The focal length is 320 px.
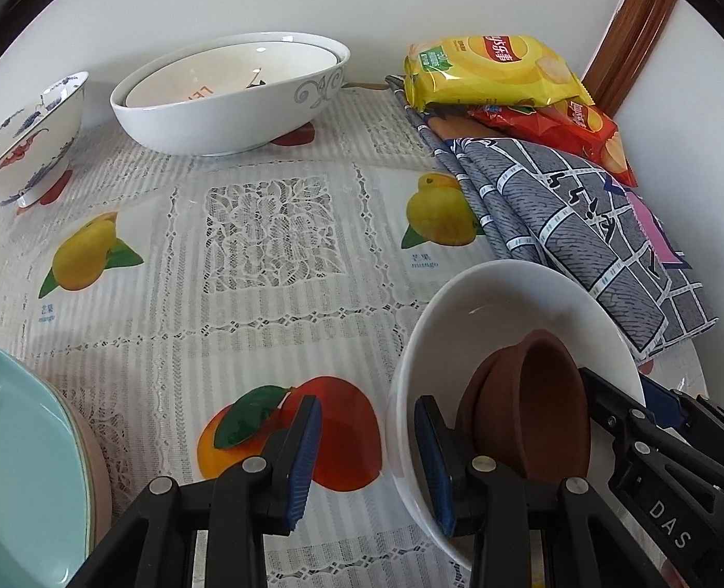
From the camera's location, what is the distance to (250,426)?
0.126 meters

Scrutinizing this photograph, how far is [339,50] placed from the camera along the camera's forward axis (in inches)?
8.43

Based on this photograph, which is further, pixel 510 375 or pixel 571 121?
pixel 571 121

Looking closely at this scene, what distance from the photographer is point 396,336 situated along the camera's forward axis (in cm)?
15.9

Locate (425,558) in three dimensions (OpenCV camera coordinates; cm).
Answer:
(2.8, 11.7, 10.4)

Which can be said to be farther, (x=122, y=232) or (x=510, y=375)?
(x=122, y=232)

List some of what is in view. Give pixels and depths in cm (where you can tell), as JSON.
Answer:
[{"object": "teal plate", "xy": [11, 471]}, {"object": "worktop", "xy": [270, 234], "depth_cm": 18.1}, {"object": "yellow chip bag", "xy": [492, 73], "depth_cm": 22.6}]

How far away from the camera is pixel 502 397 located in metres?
0.090

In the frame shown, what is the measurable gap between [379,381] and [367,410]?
0.60 inches

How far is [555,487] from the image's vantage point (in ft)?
0.205

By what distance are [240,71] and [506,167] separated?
27.0cm

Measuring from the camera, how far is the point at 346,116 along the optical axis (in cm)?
26.7

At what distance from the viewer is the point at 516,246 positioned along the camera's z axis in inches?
6.89

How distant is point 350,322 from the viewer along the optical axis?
0.159 metres

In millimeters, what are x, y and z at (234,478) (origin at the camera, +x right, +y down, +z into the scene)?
(-32, 45, 65)

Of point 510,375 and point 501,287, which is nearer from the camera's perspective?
point 510,375

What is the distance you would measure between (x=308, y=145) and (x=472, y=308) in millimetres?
189

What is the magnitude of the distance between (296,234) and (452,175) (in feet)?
0.437
